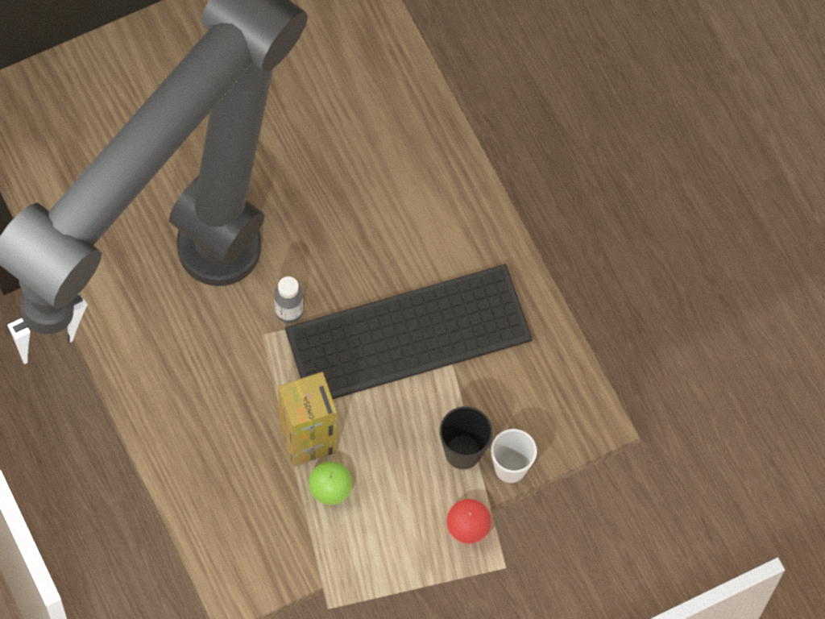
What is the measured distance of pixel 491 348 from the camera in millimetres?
4696

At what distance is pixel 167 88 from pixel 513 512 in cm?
167.9

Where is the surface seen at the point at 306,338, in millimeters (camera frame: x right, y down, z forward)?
(-162, 44, 4694)

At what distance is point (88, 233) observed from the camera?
409.1 centimetres

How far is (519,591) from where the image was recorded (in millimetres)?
5528

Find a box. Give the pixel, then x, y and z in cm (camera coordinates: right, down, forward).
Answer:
(308, 418), at (-15.2, 15.9, 445.6)

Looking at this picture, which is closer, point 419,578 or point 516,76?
point 419,578

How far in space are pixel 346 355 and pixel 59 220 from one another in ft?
2.39

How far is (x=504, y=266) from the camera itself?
4.74m

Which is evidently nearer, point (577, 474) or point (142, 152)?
point (142, 152)

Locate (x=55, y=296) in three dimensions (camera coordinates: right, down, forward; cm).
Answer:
(-47.3, -1.8, 406.7)

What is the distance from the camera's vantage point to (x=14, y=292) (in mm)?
5698

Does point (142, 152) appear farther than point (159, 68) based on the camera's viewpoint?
No

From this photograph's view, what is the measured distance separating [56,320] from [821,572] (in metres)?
1.88

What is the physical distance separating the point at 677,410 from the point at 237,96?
5.356 feet

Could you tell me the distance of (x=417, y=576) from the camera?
458.3cm

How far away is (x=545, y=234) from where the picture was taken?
5.77 meters

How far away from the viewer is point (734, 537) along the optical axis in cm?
557.4
